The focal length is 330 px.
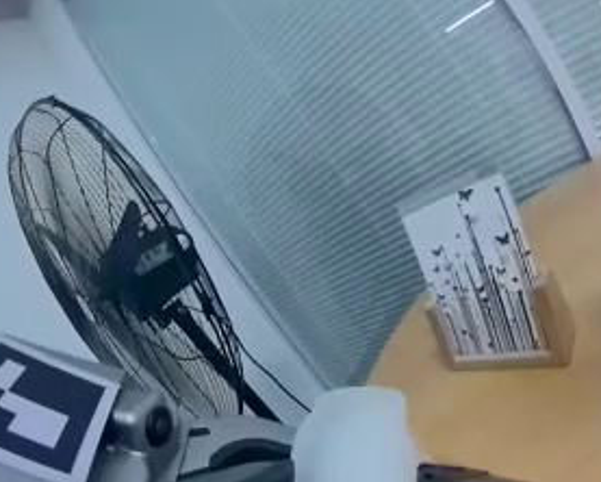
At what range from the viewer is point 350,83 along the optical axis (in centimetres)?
76.2

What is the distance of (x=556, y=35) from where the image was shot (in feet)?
1.618

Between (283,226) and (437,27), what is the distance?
0.676 metres

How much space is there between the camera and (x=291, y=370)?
47.62 inches

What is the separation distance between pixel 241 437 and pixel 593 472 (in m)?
0.183

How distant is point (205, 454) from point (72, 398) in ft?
0.224

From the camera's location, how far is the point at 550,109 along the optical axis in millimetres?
551

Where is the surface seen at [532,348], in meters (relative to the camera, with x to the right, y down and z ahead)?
(0.164, 0.072, 0.187)

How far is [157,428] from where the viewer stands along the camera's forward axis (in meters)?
0.124

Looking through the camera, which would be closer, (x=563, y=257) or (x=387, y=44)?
(x=563, y=257)

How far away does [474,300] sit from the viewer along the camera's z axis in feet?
0.724

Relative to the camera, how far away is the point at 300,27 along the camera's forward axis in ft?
2.526

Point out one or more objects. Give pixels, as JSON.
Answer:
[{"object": "lid", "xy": [356, 459]}]

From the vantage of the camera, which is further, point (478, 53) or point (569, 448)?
point (478, 53)

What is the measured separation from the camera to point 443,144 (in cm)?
70.0

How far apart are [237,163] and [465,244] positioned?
904 mm

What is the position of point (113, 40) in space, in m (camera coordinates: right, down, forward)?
(-0.702, -0.762, 1.103)

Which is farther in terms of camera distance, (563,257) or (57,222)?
(57,222)
